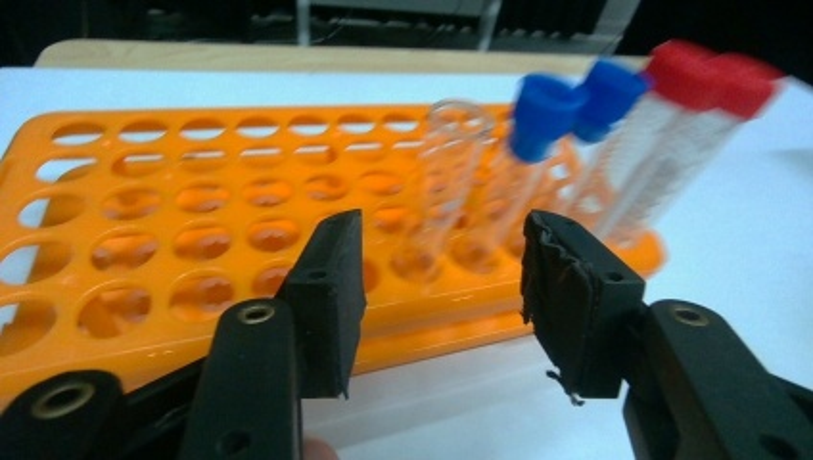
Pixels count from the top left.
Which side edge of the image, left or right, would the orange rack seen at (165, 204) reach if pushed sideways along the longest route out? right
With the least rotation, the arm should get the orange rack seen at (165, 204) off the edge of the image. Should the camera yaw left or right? right
